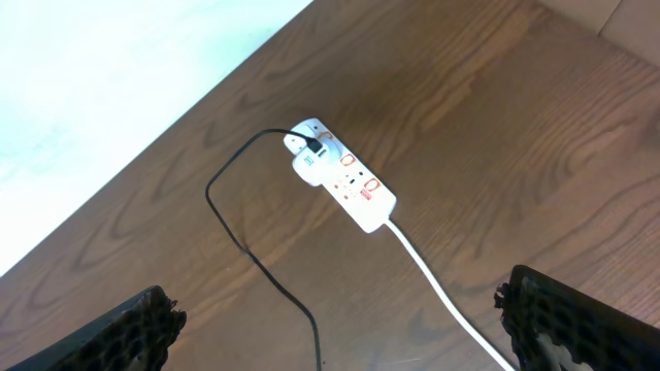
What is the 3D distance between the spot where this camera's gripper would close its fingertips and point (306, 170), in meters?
0.39

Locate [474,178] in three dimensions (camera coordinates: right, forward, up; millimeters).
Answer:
(208, 469, 7)

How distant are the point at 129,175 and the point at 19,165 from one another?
0.16m

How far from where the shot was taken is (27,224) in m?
0.60

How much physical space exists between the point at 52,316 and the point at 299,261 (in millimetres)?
474

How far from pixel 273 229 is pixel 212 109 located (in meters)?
0.27

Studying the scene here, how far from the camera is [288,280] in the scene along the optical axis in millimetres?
497

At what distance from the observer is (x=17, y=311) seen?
0.62m

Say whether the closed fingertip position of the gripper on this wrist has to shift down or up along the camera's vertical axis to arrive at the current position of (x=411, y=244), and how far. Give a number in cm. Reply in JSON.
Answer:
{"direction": "down", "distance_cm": 5.0}

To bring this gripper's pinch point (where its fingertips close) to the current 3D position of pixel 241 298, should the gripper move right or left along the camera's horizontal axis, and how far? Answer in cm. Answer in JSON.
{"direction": "left", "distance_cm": 12.9}

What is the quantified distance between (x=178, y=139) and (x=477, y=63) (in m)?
0.54

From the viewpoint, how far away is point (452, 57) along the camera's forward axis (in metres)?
0.54

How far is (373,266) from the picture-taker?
470mm

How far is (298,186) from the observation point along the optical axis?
539 mm

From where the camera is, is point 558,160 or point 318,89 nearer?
point 558,160

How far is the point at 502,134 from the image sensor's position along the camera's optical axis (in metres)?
0.48

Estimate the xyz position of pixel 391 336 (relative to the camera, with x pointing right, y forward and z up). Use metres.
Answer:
(0.085, 0.437, -0.200)

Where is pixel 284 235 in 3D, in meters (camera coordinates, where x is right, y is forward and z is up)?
(-0.066, 0.520, -0.080)

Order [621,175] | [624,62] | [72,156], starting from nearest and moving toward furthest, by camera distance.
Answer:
1. [621,175]
2. [624,62]
3. [72,156]

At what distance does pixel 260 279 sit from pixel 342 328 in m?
0.14

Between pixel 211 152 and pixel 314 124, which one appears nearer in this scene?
pixel 314 124

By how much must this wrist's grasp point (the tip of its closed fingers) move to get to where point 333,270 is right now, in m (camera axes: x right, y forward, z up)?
(0.010, 0.389, -0.090)

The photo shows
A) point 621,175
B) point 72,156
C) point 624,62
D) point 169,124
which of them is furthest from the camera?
point 169,124

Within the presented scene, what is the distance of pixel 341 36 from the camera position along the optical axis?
0.61 meters

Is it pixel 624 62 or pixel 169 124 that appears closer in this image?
pixel 624 62

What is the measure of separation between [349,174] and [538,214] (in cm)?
25.7

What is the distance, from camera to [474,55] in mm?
526
